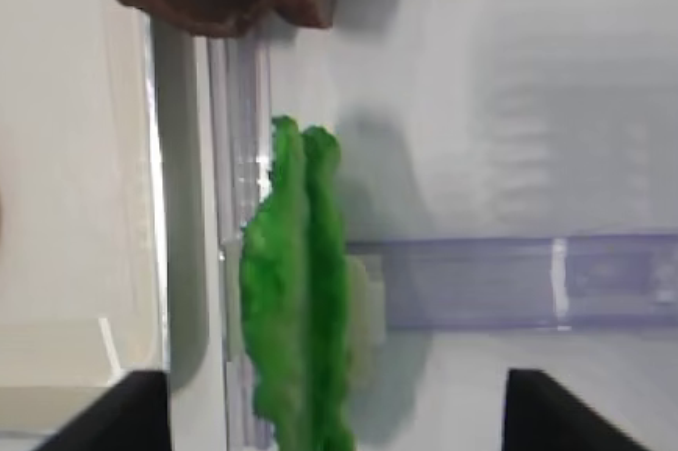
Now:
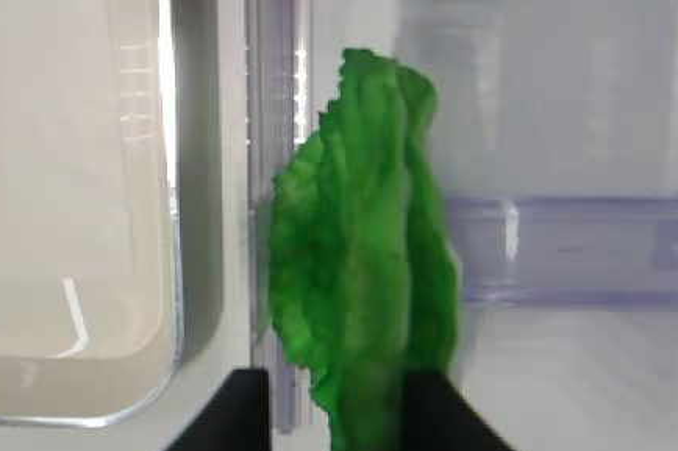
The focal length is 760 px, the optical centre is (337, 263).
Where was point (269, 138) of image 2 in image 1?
[240, 199]
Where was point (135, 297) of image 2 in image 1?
[134, 332]
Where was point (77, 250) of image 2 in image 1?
[88, 294]
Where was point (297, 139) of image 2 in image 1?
[261, 199]
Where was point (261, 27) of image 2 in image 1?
[231, 111]
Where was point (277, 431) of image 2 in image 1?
[255, 448]
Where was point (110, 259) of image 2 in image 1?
[114, 301]
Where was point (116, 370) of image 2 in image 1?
hidden
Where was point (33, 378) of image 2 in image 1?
[51, 401]
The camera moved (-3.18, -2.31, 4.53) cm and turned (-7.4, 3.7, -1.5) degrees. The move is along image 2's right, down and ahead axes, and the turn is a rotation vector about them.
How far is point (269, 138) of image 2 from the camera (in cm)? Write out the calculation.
Same point in image 1: (240, 199)
Lens distortion: small
Without the rotation = (240, 199) rotated by (7.4, -3.7, 1.5) degrees = (190, 94)
Disparity in x = 190 - 269 = -79 px
Pixels from centre = 190 - 337 = -147 px
Depth = (focal length · move right - pixels from centre · move ahead) / disparity = (760 · (-3.18) - (-147) · 4.53) / (-79) = (-2416.8 - (-665.91)) / (-79) = -1750.89 / (-79) = 22.2 cm
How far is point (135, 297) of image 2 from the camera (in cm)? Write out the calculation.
Same point in image 1: (134, 332)
Lens distortion: small
Without the rotation = (134, 332) rotated by (7.4, -3.7, 1.5) degrees = (81, 228)
Disparity in y = 228 - 297 = -69 px
Pixels from centre = 228 - 263 = -35 px
Depth = (focal length · move down - pixels from centre · move ahead) / disparity = (760 · (-2.31) - (-35) · 4.53) / (-69) = (-1755.6 - (-158.55)) / (-69) = -1597.05 / (-69) = 23.1 cm
